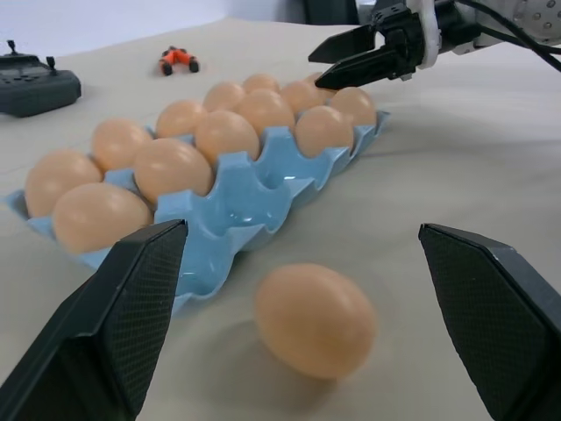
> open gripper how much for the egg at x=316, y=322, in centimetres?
Maybe 4.9 centimetres.
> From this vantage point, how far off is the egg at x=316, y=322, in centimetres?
The egg at x=316, y=322 sits about 12.7 centimetres away.
